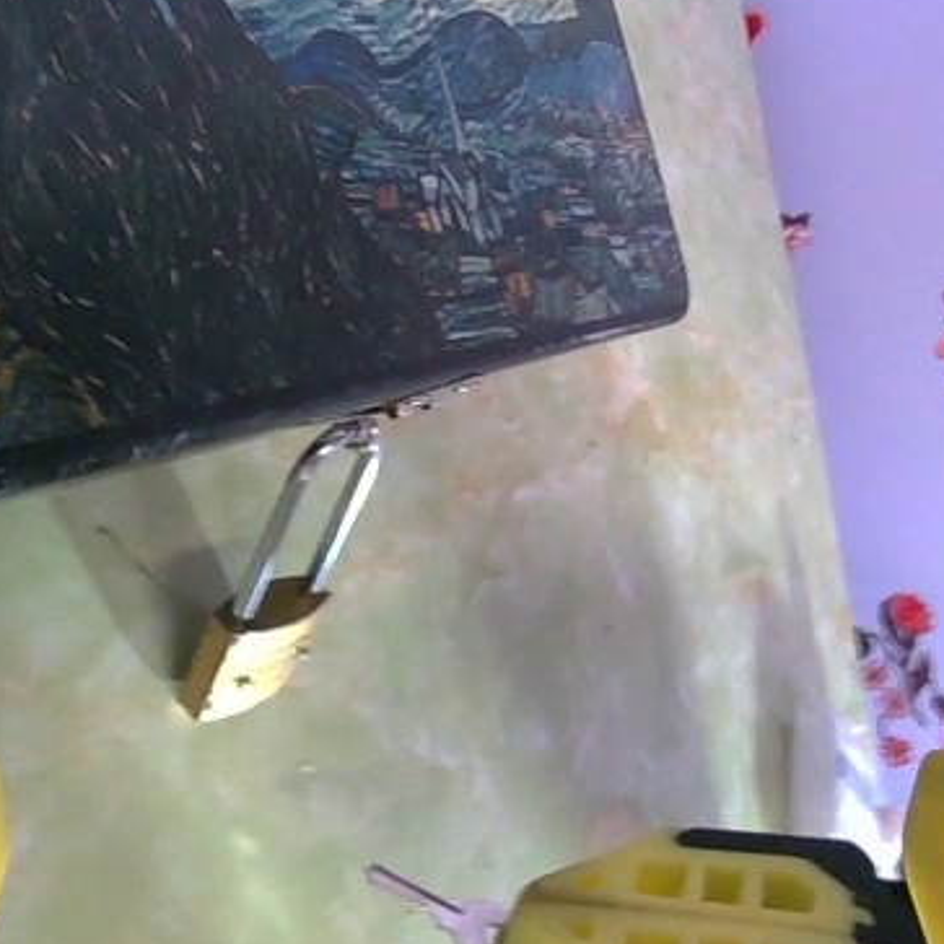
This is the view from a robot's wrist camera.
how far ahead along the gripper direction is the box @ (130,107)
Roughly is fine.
Approx. 0.06 metres.
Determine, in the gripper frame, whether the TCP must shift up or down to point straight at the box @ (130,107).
Move up.
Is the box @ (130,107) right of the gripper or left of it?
For the box @ (130,107), it's left.
